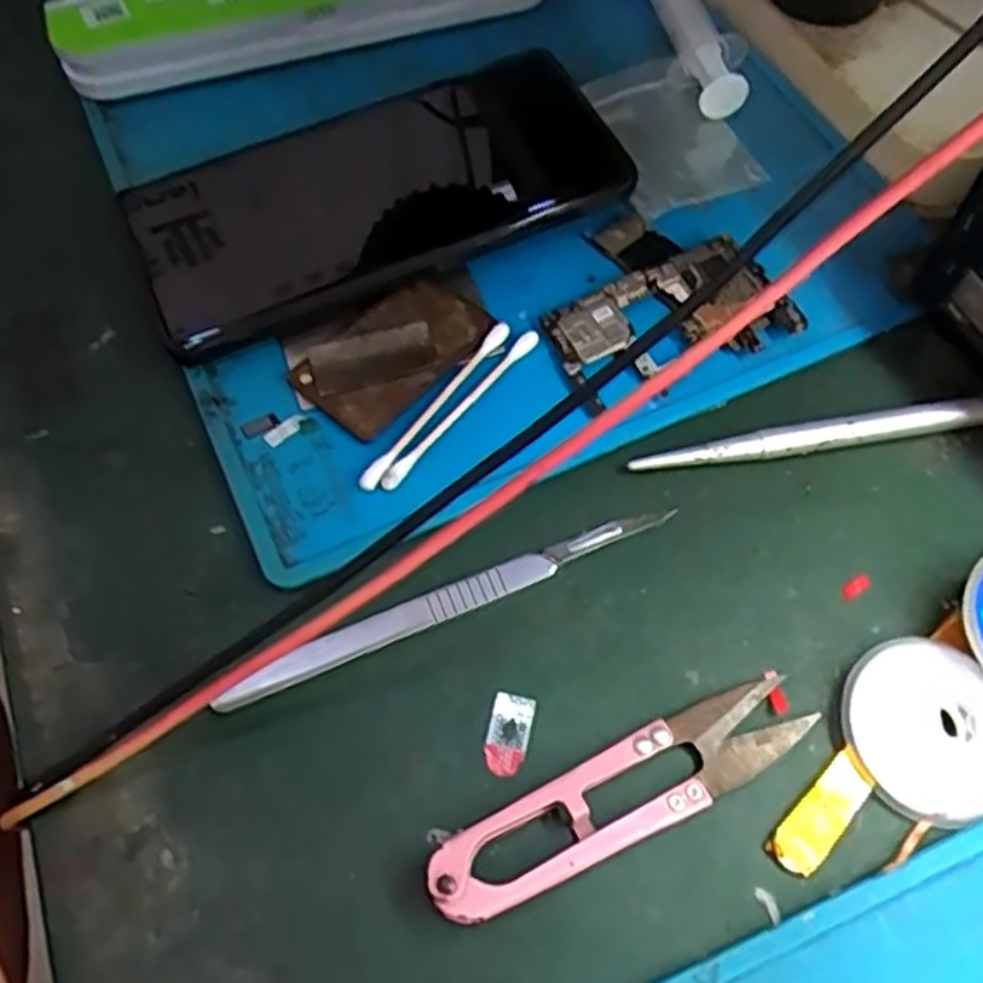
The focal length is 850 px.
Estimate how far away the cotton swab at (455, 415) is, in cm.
25.8
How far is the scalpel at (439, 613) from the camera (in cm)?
23.3
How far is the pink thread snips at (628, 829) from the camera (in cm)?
20.5
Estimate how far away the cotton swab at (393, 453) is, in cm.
25.7
